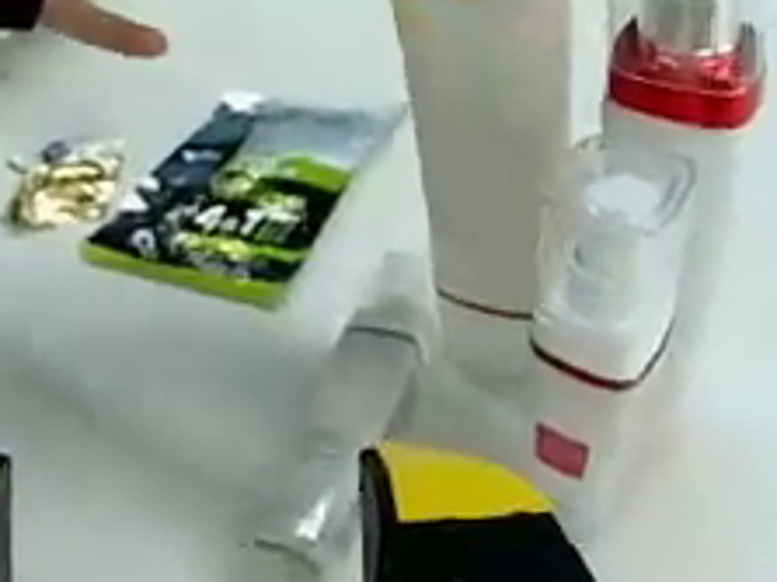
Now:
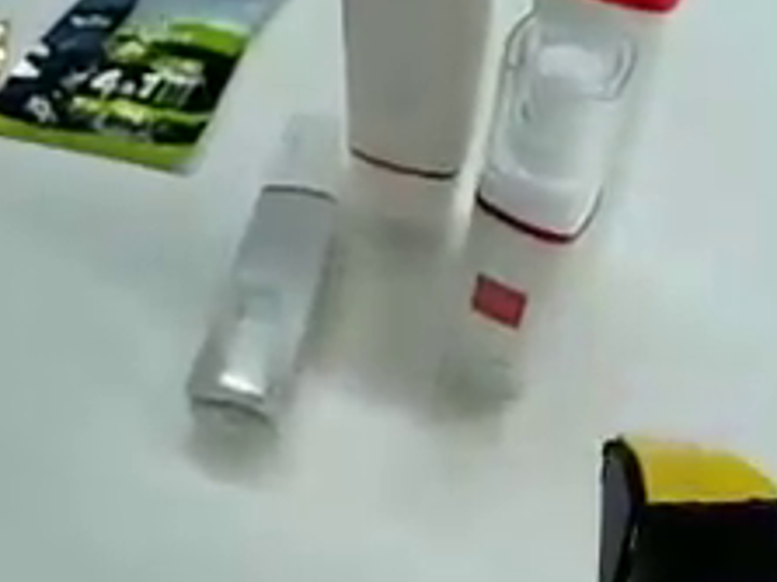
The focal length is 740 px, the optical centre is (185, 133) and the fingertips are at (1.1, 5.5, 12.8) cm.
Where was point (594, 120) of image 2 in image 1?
[646, 255]
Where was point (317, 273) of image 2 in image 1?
[388, 417]
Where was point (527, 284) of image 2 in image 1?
[588, 433]
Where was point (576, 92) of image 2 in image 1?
[625, 225]
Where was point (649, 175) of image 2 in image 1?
[731, 309]
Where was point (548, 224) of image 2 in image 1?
[603, 370]
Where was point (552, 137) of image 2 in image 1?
[604, 276]
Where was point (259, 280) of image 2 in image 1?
[328, 423]
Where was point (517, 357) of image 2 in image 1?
[582, 510]
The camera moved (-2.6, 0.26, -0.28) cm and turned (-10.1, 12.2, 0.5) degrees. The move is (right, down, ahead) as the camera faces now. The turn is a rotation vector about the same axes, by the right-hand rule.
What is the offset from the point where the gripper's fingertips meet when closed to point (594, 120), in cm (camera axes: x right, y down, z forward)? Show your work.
In image 1: (646, 255)
Lens distortion: too large to triangulate
Estimated depth ≈ 13.7 cm
Right of the camera ≈ 8.5 cm
Down from the camera ≈ -0.3 cm
Offset = (right, down, depth) − fingertips = (8.5, -0.3, 13.7) − (1.1, 5.5, 12.8) = (7.4, -5.8, 0.9) cm
Between the fingers? no
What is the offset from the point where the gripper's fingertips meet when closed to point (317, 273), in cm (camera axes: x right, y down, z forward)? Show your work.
In image 1: (388, 417)
Lens distortion: too large to triangulate
Estimated depth ≈ 22.8 cm
Right of the camera ≈ 4.2 cm
Down from the camera ≈ 4.4 cm
Offset = (right, down, depth) − fingertips = (4.2, 4.4, 22.8) − (1.1, 5.5, 12.8) = (3.1, -1.1, 10.0) cm
Between the fingers? no
